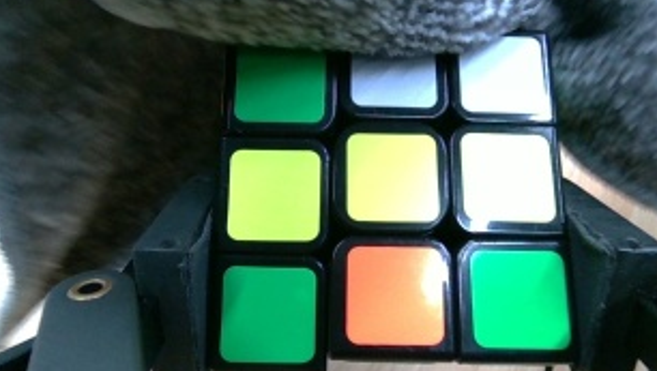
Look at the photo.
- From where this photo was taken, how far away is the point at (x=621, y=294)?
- about 7 centimetres
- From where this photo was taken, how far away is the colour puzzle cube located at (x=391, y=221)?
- about 8 centimetres
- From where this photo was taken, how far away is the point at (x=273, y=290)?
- about 8 centimetres
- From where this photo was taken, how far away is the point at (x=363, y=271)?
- about 8 centimetres
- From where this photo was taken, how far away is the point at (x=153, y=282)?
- about 7 centimetres
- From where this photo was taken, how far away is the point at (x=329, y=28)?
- about 10 centimetres
